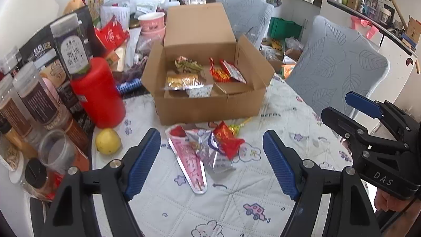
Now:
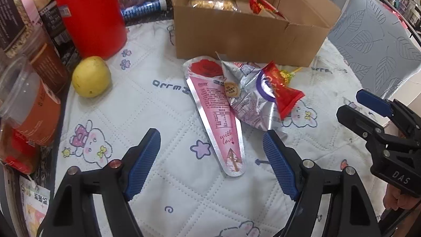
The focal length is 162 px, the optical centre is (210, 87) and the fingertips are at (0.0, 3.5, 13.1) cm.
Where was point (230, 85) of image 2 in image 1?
[193, 142]
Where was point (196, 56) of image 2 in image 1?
[173, 124]
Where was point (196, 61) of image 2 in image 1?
[173, 128]
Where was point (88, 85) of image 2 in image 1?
[108, 147]
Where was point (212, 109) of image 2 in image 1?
[184, 157]
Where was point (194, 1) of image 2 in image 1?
[169, 79]
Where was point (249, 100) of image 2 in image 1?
[205, 150]
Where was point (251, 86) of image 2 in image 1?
[205, 142]
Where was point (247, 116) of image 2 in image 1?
[205, 159]
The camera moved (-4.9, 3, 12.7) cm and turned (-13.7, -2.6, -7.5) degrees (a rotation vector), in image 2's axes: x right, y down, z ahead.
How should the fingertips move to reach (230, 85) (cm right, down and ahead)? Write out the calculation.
In image 1: (193, 142)
Lens distortion: too large to triangulate
Depth ~ 17.6 cm
Right of the camera = (x - centre x) * depth / focal length = (230 - 210) * 17.6 / 162 = 2.2 cm
Down from the camera = (y - centre y) * depth / focal length = (85 - 87) * 17.6 / 162 = -0.2 cm
Offset = (right, down, depth) - fingertips = (2.2, -0.2, 17.6) - (0.0, 3.5, 13.1) = (2.2, -3.7, 4.5) cm
If I closed now, would that point be between the fingertips? no
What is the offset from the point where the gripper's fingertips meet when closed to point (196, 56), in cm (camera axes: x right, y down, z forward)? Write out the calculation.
In image 1: (173, 124)
Lens distortion: too large to triangulate
Depth ~ 23.1 cm
Right of the camera = (x - centre x) * depth / focal length = (196 - 210) * 23.1 / 162 = -2.0 cm
Down from the camera = (y - centre y) * depth / focal length = (56 - 87) * 23.1 / 162 = -4.4 cm
Offset = (right, down, depth) - fingertips = (-2.0, -4.4, 23.1) - (0.0, 3.5, 13.1) = (-2.0, -7.9, 10.0) cm
If I closed now, would that point be between the fingertips? no
